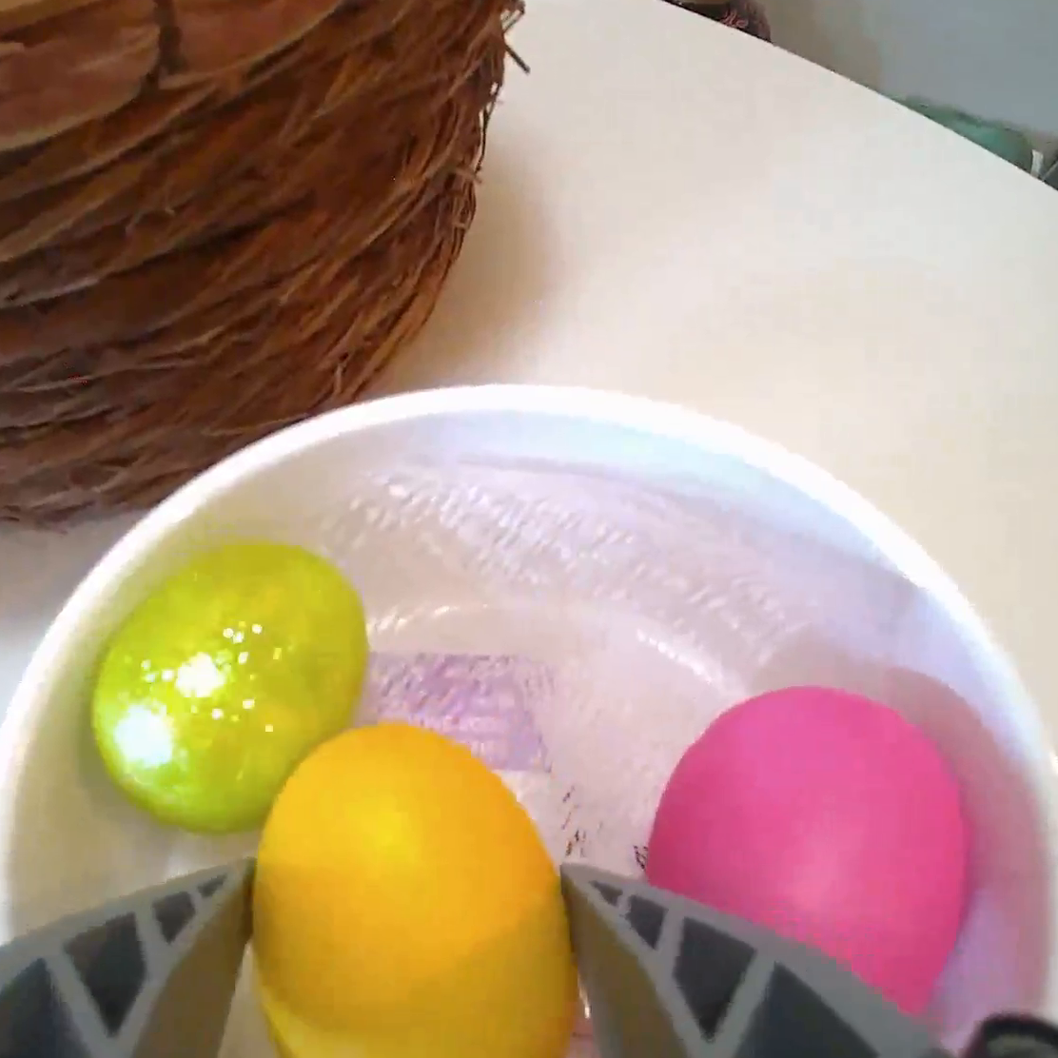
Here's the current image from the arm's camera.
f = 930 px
[request] Going by the photo, to move the yellow egg at (416, 931) to where the small white bowl at (49, 748) is, would you go right or left?
[reply] left
[request] The glittery green egg at (229, 702) is fixed in place; which horizontal direction should the yellow egg at (416, 931) be shifted to reach it?
[reply] left
[request] if the fingers only open to 6 cm, is the glittery green egg at (229, 702) too wide for them? Write 1 for yes and 0 for no.
[reply] 0
[request] Please state how far the small white bowl at (49, 748) has to travel left/right, up/down and forward/back, in directions relative to the camera, to get to the pink egg at (807, 847). (Unit: centimetres)
[reply] 9.6 cm right, 1.0 cm down, 1.3 cm back
